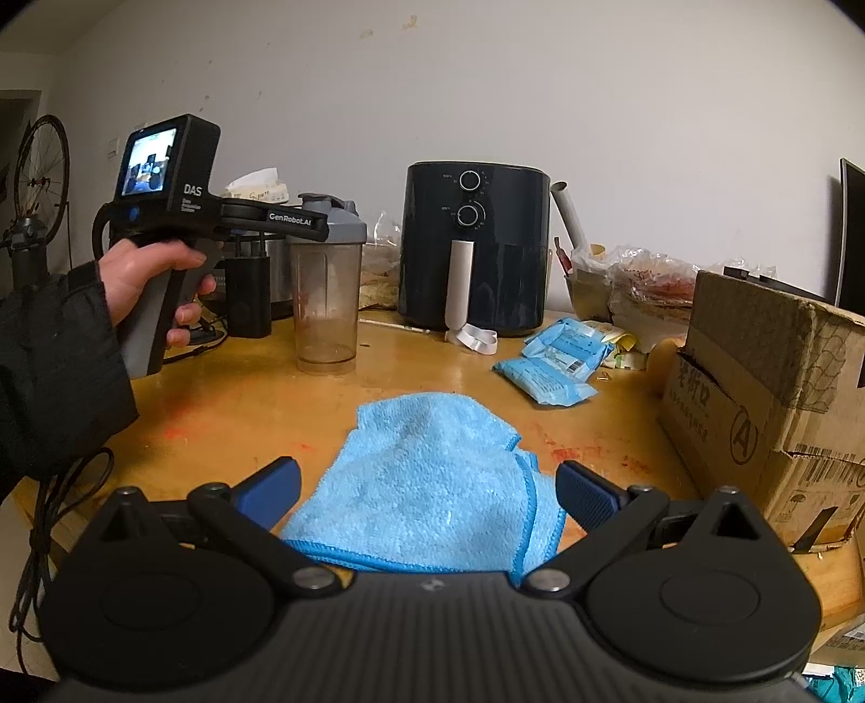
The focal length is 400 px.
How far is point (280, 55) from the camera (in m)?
0.950
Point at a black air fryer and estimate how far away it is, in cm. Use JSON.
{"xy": [493, 206], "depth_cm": 58.4}
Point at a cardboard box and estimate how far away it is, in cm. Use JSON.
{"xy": [764, 399], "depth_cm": 18.6}
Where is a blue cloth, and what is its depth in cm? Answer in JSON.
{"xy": [431, 486], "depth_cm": 20.5}
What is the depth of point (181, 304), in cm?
26.1
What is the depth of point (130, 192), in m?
0.206
